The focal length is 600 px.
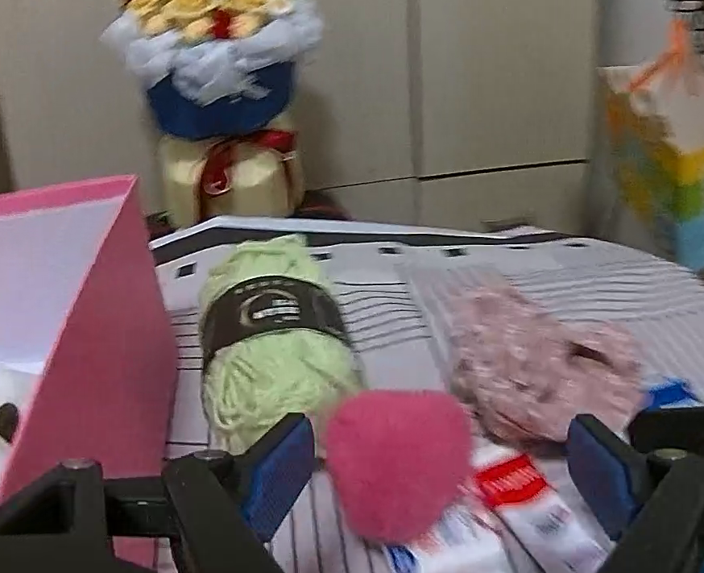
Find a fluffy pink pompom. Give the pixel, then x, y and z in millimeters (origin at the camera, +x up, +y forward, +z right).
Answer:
[399, 462], at (-62, 207, 16)

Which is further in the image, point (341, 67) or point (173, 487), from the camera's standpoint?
point (341, 67)

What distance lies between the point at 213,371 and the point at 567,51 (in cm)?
96.7

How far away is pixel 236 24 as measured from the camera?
2.098 feet

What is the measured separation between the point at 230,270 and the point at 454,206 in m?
0.838

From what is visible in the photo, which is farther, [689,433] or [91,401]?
[91,401]

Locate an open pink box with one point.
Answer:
(100, 303)

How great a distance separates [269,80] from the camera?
0.699 metres

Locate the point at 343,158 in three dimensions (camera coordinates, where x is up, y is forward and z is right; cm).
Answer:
(21.7, 100.9, -1.7)

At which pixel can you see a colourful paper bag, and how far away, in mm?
(686, 159), 597 mm

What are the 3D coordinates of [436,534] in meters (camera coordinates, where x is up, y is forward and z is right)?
(-0.093, 0.210, 0.030)

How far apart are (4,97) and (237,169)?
1.530ft

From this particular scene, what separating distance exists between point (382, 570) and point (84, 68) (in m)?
0.897

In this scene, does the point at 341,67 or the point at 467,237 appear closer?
the point at 467,237

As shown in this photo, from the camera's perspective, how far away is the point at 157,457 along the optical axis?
26.4 centimetres

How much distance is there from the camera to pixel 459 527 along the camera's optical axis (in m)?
0.212

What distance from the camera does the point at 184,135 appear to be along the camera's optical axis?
715mm

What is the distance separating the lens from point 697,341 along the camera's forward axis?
1.095ft

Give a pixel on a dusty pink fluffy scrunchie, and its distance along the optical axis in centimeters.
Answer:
(542, 362), 25.6 centimeters

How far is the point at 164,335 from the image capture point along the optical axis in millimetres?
320

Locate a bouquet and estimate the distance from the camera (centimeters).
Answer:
[215, 54], 62.7 centimeters

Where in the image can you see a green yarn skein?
(274,343)

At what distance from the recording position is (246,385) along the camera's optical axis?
23.9 centimetres
